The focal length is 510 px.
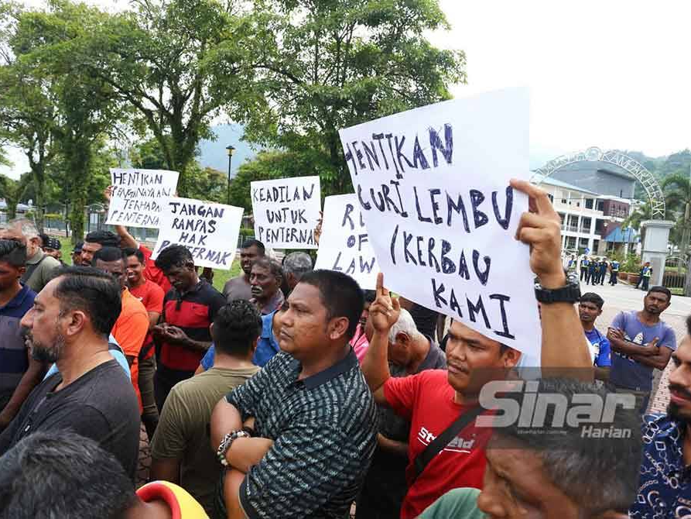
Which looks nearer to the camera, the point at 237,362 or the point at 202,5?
the point at 237,362

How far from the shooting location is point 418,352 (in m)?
3.06

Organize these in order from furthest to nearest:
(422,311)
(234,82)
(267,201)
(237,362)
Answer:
(234,82)
(267,201)
(422,311)
(237,362)

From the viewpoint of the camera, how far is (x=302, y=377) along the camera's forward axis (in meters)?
2.21

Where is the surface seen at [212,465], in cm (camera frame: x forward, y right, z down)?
(264, -69, 106)

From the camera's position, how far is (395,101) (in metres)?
13.3

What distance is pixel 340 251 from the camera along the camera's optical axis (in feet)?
13.6

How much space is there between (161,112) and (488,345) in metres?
18.9

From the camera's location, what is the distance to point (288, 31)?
1432 cm

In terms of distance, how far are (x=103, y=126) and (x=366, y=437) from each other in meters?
19.8

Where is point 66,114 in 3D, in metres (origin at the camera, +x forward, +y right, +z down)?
(17.80, -9.68, -5.04)

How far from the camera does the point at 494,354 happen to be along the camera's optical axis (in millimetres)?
2124

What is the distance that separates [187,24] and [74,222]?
9.77 m

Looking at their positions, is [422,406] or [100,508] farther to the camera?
[422,406]

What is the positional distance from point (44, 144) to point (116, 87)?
1220 cm

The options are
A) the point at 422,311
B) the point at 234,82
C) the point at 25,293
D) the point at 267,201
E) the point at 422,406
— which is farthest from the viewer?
the point at 234,82

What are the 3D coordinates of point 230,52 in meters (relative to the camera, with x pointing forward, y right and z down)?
(14.63, -3.27, -5.92)

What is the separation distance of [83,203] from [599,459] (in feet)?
79.2

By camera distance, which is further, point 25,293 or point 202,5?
point 202,5

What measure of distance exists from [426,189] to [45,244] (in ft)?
22.7

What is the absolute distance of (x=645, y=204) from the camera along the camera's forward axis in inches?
2188

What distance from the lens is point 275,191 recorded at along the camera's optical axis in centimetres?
599

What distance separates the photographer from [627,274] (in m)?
35.2
